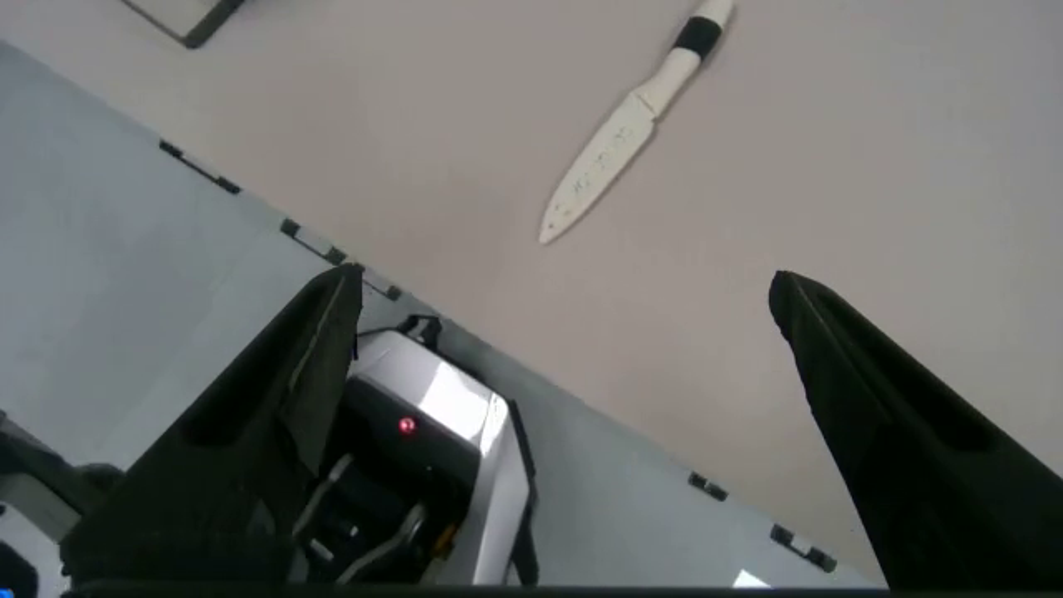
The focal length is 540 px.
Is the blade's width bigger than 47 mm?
No.
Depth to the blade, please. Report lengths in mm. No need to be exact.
Approximately 353 mm.
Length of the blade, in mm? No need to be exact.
Approximately 112 mm.
